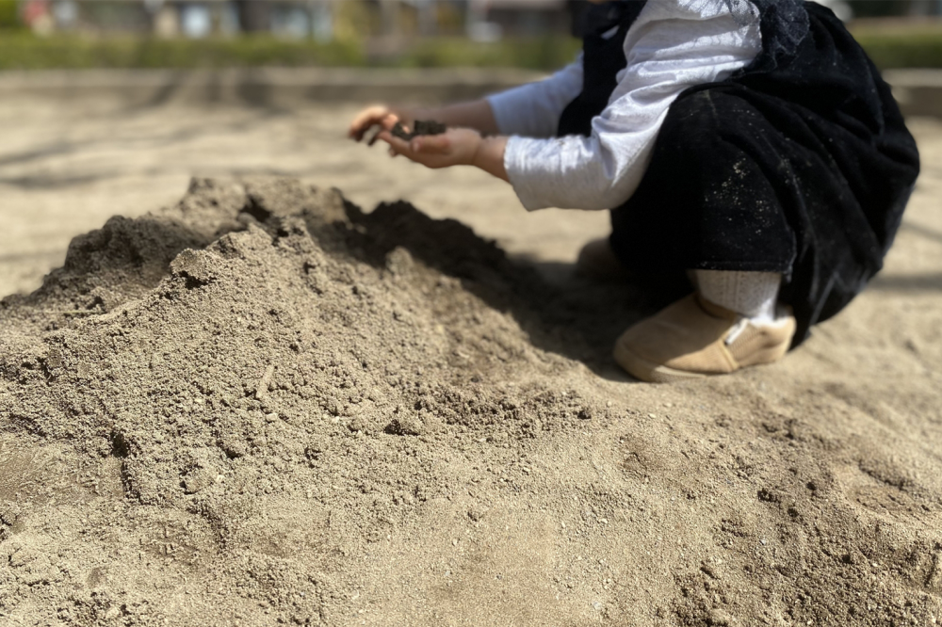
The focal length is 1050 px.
Query: How far is the black pants from where the picture was taken? [centimeters]
Result: 83.4
Query: Taking the spot at (130,381) as the closer one, how much farther is the shoe sole located at (674,374)? [centimeters]
Result: 13.7
Query: how about the beige shoe located at (699,343), is it farther than 70 cm from the camera
Yes or no?
Result: yes
Query: Guess how far the white sock is from the lens. [centimeters]
Result: 88.5
Query: Tell me how far into the scene the spot at (316,391) sits, measured from the camera. [centimeters]
Result: 77.2
Query: how far is it the spot at (130,381) to the black pants located at (778,177)
[centimeters]
Result: 51.8
Query: what depth is the spot at (117,322) at
[centimeters]
Result: 76.4
